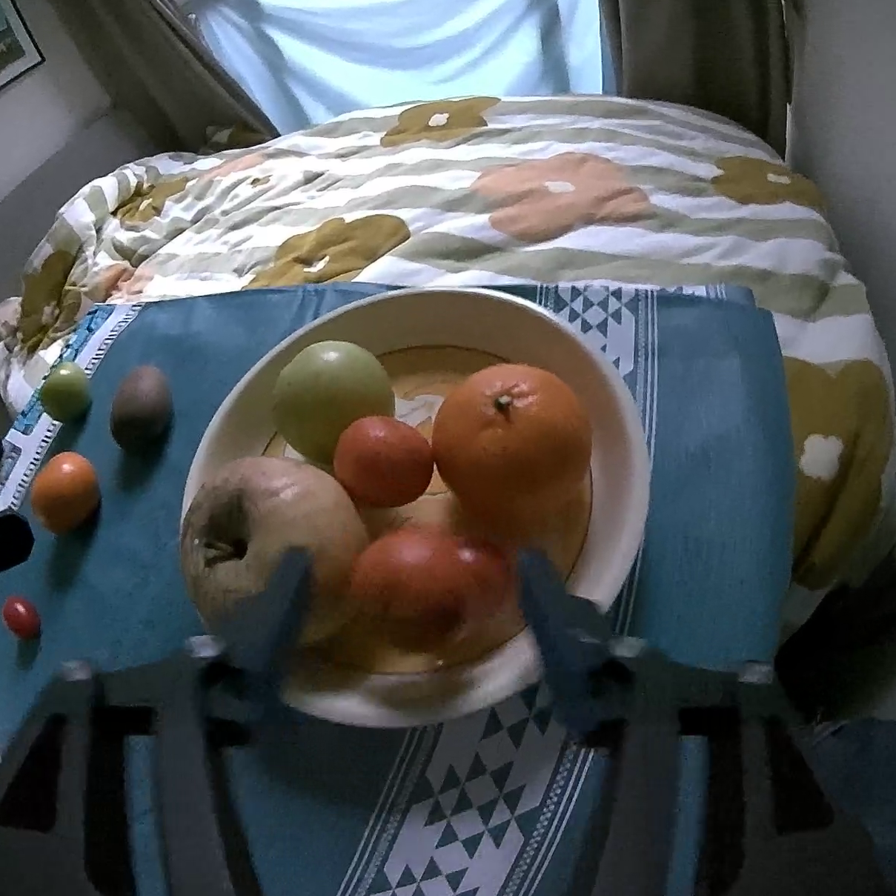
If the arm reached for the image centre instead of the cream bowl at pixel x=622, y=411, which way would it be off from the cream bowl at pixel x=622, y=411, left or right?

left

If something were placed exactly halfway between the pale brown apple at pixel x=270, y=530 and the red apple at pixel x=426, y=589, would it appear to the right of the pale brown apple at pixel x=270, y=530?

yes

